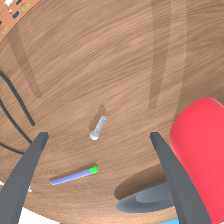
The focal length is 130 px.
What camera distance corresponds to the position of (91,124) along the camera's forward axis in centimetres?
13.3

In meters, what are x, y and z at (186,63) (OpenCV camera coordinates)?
(0.071, -0.044, 0.100)

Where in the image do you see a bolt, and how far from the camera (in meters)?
[98,128], 0.127 meters

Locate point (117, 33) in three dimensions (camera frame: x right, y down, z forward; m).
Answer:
(0.006, -0.061, 0.087)

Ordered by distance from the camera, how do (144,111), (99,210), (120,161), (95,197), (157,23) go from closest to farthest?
(157,23), (144,111), (120,161), (95,197), (99,210)

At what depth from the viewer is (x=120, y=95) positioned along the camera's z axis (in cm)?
11.6

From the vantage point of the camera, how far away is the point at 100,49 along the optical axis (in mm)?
94

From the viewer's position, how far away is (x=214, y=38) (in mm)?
84

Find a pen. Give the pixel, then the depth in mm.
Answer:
(75, 176), 180 mm

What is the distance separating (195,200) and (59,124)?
0.472 ft

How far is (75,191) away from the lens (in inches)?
9.14

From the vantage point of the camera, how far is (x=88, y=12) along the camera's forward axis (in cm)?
7.6

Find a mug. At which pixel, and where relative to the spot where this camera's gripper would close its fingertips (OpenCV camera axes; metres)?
(213,155), offset (0.092, 0.011, -0.044)

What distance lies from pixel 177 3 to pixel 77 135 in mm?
169

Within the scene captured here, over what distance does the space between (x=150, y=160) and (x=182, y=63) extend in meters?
0.134

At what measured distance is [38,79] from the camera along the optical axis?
0.103 m

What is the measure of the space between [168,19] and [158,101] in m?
0.076

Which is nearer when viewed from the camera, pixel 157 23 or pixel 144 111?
pixel 157 23

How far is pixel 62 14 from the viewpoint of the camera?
75 millimetres

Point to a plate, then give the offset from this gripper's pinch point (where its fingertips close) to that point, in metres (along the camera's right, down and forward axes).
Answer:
(147, 200), offset (0.109, 0.198, 0.145)

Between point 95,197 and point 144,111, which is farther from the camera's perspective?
point 95,197
